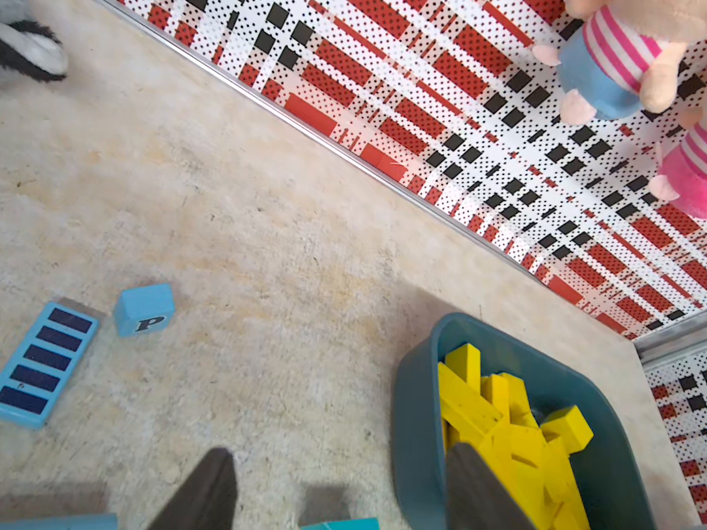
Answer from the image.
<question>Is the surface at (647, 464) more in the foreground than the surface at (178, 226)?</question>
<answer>No.</answer>
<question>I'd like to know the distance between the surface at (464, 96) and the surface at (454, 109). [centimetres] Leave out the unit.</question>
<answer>1.9</answer>
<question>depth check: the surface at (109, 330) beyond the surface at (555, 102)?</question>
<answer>No.</answer>
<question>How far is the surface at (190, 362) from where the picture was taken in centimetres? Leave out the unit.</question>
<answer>28.2</answer>
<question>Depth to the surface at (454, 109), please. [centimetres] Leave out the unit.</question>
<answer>50.5</answer>
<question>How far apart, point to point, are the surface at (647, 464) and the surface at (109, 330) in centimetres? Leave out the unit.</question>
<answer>63.4</answer>
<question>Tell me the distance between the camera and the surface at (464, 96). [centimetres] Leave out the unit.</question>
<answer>49.0</answer>
